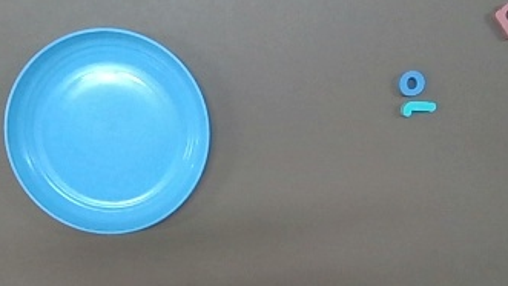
Question: How about the round mid-blue shallow plate, does it exceed 8 centimetres across? Format: JSON
Answer: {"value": true}

